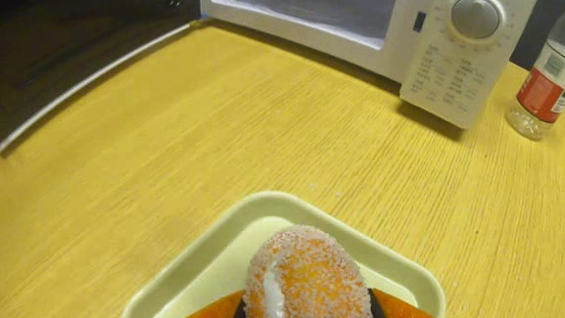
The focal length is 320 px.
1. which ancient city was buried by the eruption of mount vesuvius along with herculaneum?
pompeii
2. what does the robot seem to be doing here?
handling a bun over a tray
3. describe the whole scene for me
a sugar-coated orange bun is at the gripper, over a pale tray on a yellowish wood-grain surface. a white microwave with a round dial sits at the back, and a clear bottle with a red label stands off to the right. the upper left corner is dark.
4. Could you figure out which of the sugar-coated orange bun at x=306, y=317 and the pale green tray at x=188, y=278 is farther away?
pale green tray
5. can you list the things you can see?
there's a white microwave, a clear bottle with a red label, a pale tray and a sugary orange bun on or over a wood-look table.
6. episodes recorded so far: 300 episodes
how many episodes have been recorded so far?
300 episodes
